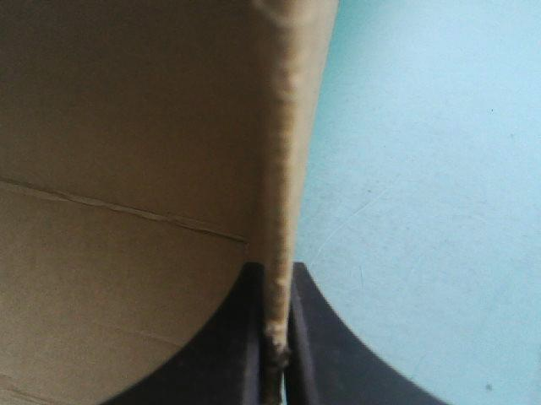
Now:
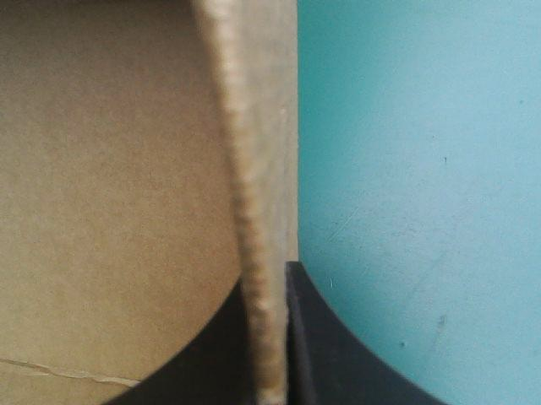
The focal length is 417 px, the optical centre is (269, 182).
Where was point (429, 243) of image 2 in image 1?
[506, 228]
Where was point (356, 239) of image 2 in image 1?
[395, 209]
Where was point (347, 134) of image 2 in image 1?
[378, 80]
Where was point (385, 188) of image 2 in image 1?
[434, 150]
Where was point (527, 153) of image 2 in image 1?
out of view
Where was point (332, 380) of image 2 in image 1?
on the gripper
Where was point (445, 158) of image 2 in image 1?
[511, 127]
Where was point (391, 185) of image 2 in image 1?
[443, 147]
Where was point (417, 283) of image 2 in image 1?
[495, 284]
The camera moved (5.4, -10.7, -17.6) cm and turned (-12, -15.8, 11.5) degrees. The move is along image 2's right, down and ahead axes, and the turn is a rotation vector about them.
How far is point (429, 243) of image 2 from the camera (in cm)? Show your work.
In image 1: (506, 228)
Lens distortion: small
Corrected for the turn = (506, 228) rotated by (12, 15.8, -11.5) degrees = (692, 67)
Parallax in x = 692 - 429 = 263 px
Pixels from centre = 692 - 269 = 423 px
Depth = (focal length * move right - pixels from centre * move ahead) / parallax = (417 * 5.4 - 423 * (-17.6)) / 263 = (2251.8 - (-7444.8)) / 263 = 9696.6 / 263 = 36.9 cm
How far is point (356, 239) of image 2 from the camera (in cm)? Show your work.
In image 1: (395, 209)
Lens distortion: small
Corrected for the turn = (395, 209) rotated by (12, 15.8, -11.5) degrees = (533, 76)
Parallax in x = 533 - 356 = 177 px
Pixels from centre = 533 - 269 = 264 px
Depth = (focal length * move right - pixels from centre * move ahead) / parallax = (417 * 5.4 - 264 * (-17.6)) / 177 = (2251.8 - (-4646.4)) / 177 = 6898.2 / 177 = 39.0 cm
